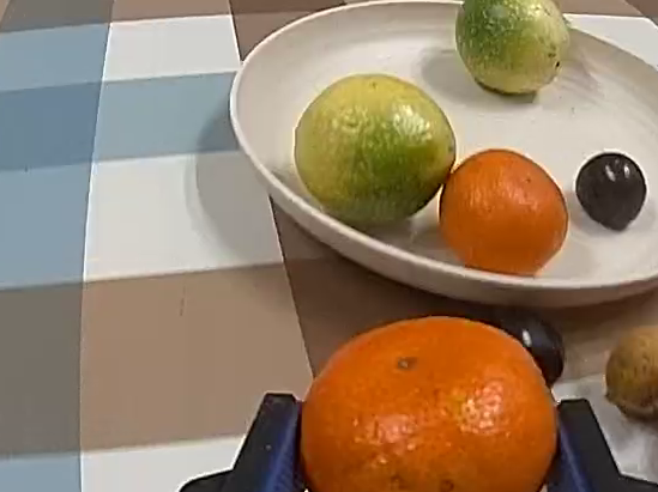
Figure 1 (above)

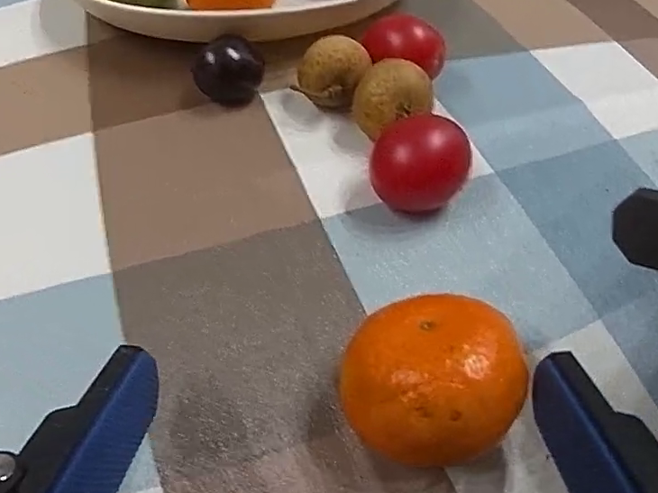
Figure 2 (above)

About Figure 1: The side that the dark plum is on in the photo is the right.
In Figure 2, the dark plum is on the left.
